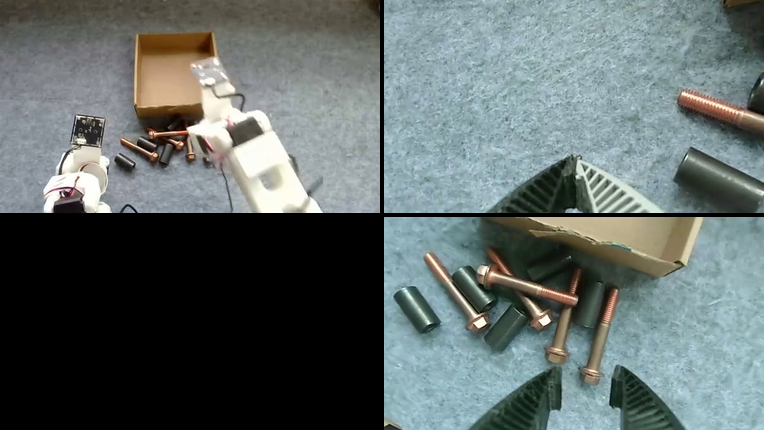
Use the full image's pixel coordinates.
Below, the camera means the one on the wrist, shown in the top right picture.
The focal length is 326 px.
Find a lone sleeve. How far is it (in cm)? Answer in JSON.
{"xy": [720, 181], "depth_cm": 13.7}
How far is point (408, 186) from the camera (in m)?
0.186
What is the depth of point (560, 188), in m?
0.113
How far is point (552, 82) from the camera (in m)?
0.182
